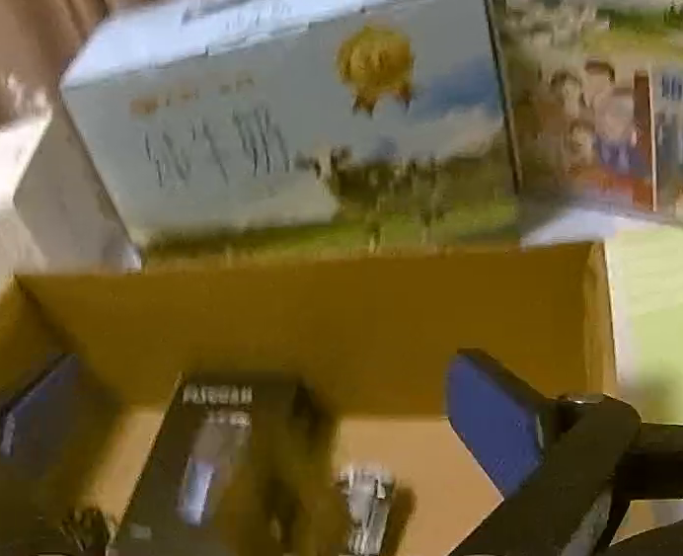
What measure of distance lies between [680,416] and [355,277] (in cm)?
19.9

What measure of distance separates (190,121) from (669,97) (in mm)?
304

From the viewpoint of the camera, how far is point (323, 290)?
365 mm

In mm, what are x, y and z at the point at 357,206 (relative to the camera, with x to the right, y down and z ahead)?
(11, -47, 493)

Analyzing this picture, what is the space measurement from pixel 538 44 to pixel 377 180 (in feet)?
0.46

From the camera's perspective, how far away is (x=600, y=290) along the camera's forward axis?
0.956 ft

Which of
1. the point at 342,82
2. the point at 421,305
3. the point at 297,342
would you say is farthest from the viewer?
the point at 342,82

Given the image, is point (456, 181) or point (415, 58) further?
point (456, 181)

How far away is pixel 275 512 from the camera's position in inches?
14.53

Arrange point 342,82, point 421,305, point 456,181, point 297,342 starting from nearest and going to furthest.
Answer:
point 421,305, point 297,342, point 342,82, point 456,181

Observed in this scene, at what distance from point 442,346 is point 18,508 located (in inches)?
12.55

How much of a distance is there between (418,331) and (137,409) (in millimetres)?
215

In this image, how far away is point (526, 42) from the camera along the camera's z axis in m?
0.46

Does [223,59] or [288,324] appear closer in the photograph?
[288,324]

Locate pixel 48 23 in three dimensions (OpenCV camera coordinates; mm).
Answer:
(-620, -535, 1415)

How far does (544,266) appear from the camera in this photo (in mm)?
324

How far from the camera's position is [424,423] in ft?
1.37

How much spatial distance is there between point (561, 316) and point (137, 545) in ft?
0.78

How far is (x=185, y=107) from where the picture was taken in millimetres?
442

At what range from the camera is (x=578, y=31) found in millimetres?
434

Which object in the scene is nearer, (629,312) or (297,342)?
(297,342)

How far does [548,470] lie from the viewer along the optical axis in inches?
3.09

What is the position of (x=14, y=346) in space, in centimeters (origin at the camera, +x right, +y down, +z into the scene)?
(-19.1, 4.4, 40.5)
